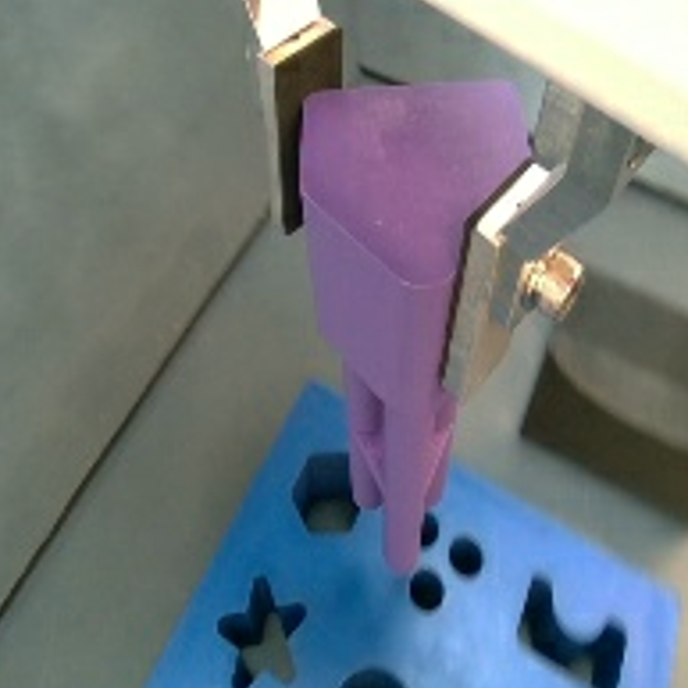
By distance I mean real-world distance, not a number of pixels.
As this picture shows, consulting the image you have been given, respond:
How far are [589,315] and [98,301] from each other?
0.351 m

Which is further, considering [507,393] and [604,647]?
[507,393]

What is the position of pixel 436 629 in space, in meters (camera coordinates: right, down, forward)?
(0.048, 0.110, 0.280)

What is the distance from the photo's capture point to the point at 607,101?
69 millimetres

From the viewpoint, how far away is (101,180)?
0.377m

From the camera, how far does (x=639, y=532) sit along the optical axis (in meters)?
0.353

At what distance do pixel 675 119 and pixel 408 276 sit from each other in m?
0.072

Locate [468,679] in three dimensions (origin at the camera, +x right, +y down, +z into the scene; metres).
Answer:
(0.062, 0.125, 0.268)

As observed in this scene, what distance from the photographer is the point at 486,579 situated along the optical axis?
29.1cm

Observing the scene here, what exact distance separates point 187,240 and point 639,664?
360 millimetres

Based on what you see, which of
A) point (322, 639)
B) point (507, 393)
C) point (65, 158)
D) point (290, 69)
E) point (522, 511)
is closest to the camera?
point (290, 69)

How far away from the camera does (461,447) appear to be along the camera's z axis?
15.12 inches

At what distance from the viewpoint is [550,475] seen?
373 millimetres

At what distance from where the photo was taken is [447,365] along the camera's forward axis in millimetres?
151

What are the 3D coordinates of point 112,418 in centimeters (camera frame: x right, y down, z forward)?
(-16.2, 4.0, 38.9)

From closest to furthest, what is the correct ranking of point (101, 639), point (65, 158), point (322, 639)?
point (322, 639), point (101, 639), point (65, 158)

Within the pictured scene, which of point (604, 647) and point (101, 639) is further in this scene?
point (101, 639)

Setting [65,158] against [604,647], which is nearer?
[604,647]

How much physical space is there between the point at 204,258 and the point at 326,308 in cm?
29.8

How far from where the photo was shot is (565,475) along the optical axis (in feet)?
1.224

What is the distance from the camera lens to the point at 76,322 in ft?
1.208

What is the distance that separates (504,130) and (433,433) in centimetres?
7.5

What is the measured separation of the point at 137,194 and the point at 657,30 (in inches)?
15.03
